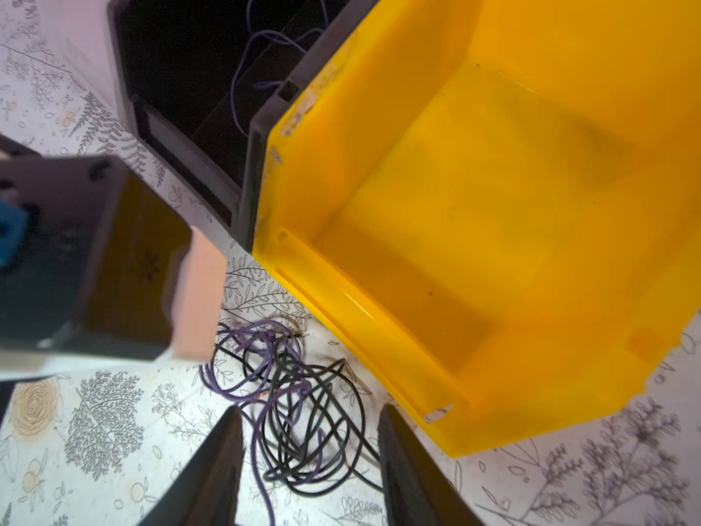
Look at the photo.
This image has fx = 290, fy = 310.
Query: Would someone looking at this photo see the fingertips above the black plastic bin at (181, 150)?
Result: No
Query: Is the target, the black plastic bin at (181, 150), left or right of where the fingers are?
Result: Left
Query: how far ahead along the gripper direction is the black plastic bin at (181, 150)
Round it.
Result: ~11 centimetres
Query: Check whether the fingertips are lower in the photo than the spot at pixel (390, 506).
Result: No
